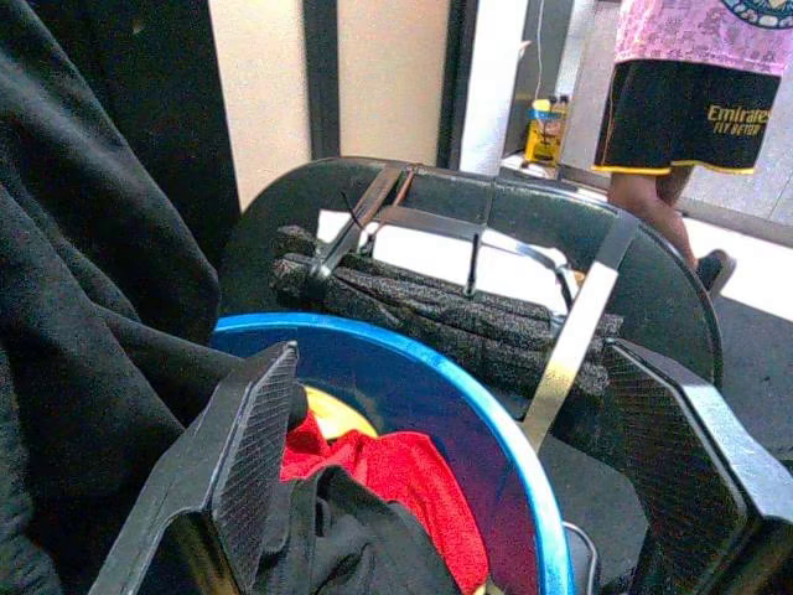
Q1. Is the cloth at pixel (673, 112) farther from the right or left edge of the photo?
A1. Left.

Q2. To centre the cloth at pixel (673, 112) by extending the frame, which side should I extend, right or left?
A2. Right.

